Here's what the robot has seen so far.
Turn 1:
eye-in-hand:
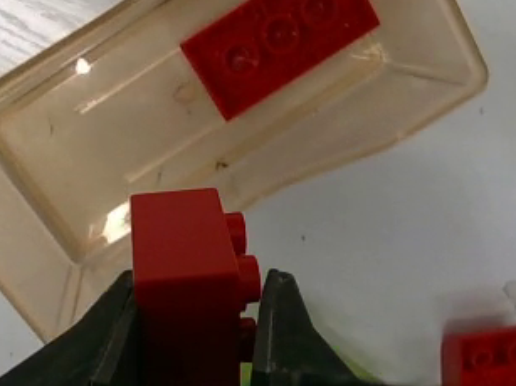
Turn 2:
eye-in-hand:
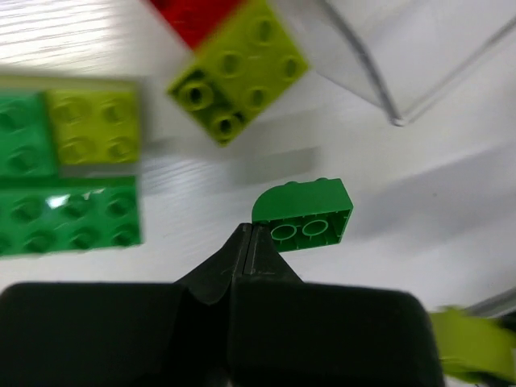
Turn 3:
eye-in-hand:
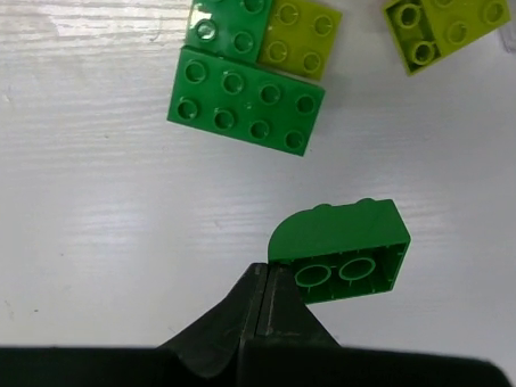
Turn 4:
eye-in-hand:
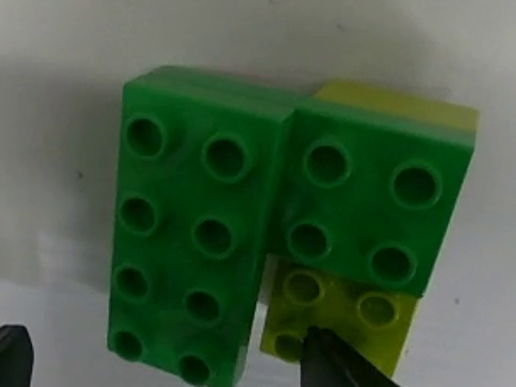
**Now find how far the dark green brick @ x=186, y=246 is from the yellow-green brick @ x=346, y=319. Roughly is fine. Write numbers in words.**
Four centimetres.

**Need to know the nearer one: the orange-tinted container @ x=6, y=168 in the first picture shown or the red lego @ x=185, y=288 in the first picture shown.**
The red lego.

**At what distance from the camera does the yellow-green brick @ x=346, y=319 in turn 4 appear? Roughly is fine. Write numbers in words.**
Fourteen centimetres.

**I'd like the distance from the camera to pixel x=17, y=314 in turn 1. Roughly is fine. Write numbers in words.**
Twenty-six centimetres.

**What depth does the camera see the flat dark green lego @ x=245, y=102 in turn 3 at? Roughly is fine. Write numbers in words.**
Twenty centimetres.

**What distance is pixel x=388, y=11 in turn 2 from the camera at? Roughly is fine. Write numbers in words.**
Sixteen centimetres.

